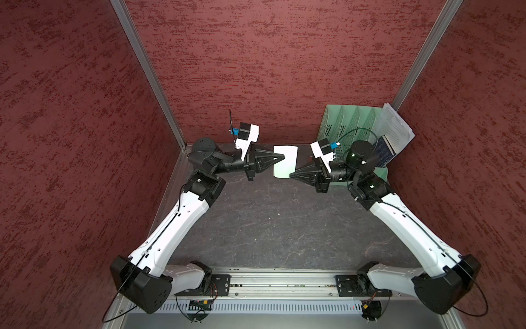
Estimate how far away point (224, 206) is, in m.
0.97
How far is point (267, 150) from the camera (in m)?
0.52
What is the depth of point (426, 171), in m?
0.86
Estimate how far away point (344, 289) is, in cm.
74.3
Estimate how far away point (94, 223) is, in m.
0.64
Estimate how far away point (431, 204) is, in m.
0.83
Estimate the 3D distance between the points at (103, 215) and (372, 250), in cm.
103.1
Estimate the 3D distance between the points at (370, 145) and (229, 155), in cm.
36.5
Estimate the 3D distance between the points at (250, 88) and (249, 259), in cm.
78.0
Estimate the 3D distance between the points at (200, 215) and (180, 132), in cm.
84.5
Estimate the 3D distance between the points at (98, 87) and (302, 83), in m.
0.79
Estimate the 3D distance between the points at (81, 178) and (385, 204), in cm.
84.8
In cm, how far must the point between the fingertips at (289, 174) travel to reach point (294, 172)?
1.5
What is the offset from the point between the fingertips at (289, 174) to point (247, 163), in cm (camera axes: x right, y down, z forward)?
-11.2, -3.3, -8.6
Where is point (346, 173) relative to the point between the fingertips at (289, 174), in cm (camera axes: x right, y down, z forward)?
15.6, -0.4, -2.2
